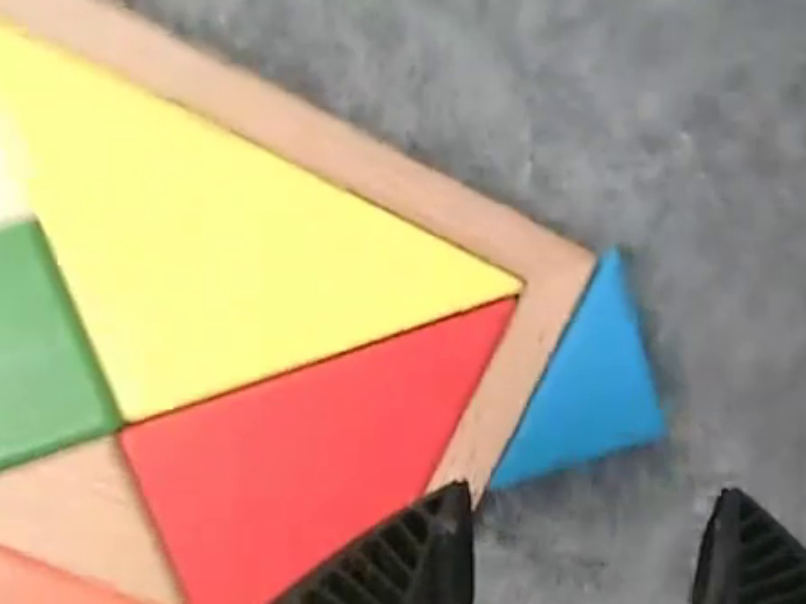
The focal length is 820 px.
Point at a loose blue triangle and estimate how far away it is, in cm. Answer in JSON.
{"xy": [583, 381], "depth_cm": 15.1}
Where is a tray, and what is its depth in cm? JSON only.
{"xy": [303, 145], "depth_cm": 14.0}
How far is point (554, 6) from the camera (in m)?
0.15
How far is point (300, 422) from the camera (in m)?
0.14
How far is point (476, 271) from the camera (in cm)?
14.5
